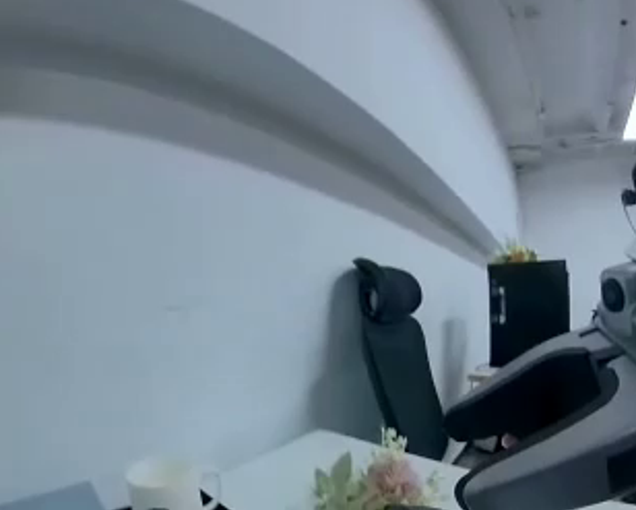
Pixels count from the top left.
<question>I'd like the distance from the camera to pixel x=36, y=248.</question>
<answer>About 34.1cm from the camera.</answer>
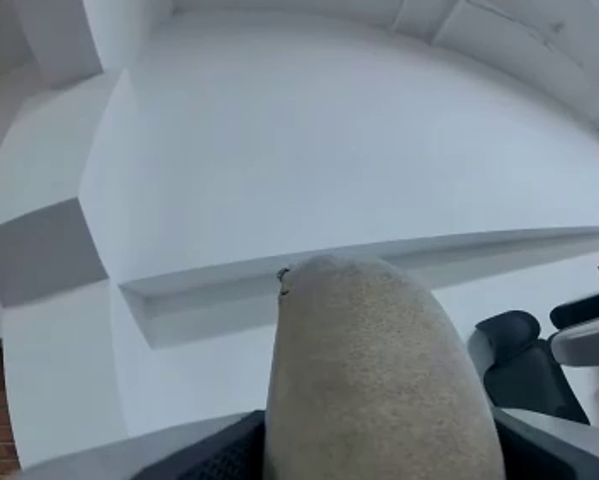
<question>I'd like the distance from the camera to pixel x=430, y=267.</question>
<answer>About 91.7cm from the camera.</answer>
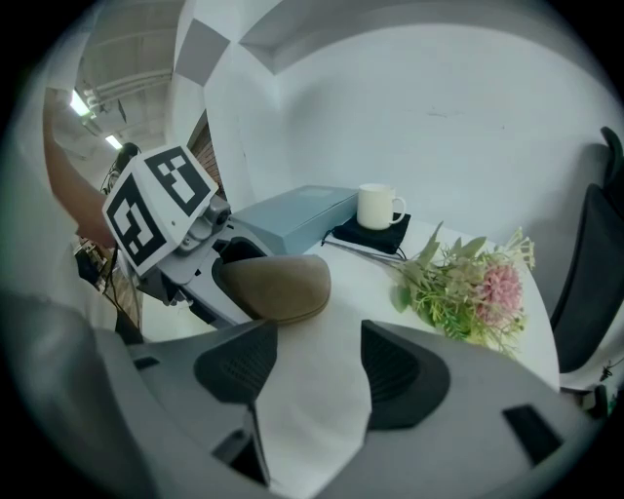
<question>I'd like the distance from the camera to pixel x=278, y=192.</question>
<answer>About 63.2cm from the camera.</answer>
